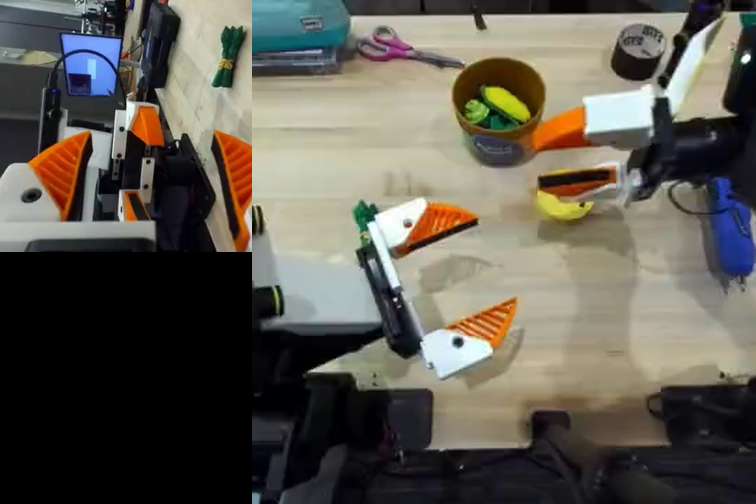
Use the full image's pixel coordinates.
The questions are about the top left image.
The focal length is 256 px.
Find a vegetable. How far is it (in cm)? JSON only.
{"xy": [230, 45], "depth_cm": 41.3}
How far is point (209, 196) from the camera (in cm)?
47.1
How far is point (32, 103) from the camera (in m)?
3.50
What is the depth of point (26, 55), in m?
3.38
